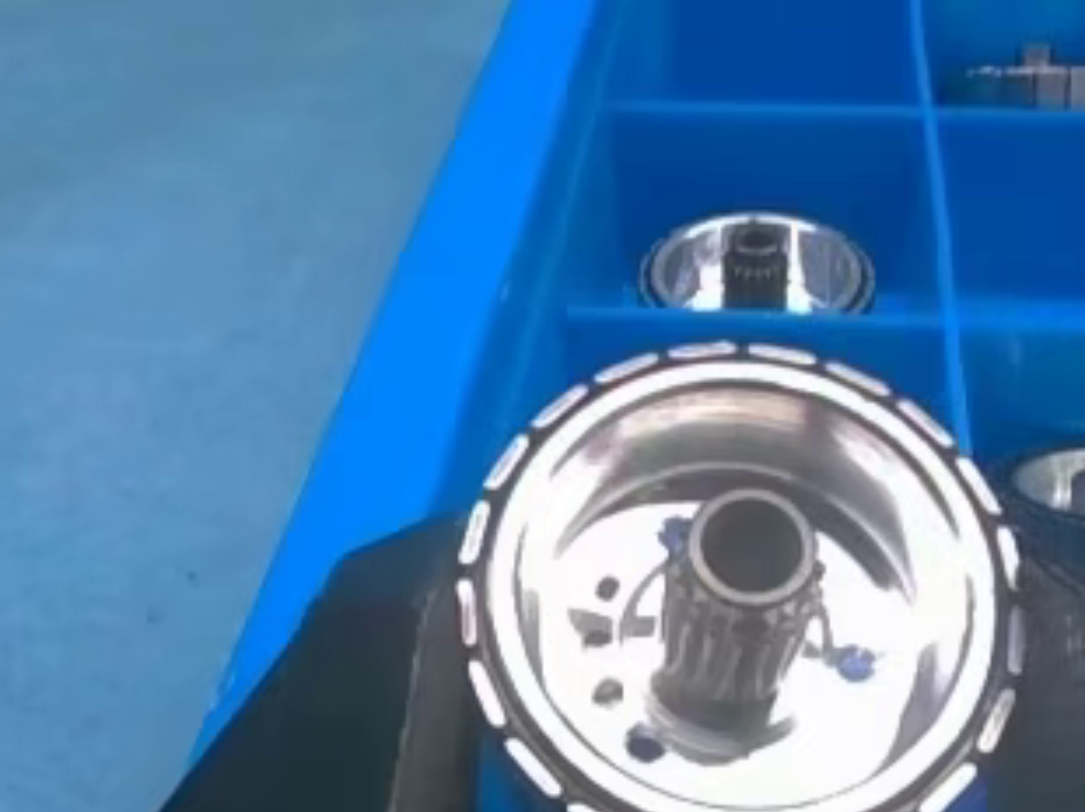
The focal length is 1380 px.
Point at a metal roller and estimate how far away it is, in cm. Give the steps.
Location: (743, 568)
Endpoints: (500, 747), (985, 488)
Size in pixels = √((985 − 500)² + (747 − 488)²) = 550 px
True size ≈ 3.7 cm
Distance from the camera = focal length × true size ÷ size in pixels = 1380 × 3.7 ÷ 550 = 9.3 cm
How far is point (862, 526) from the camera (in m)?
0.096
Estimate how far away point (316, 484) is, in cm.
13.8
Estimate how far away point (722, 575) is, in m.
0.087
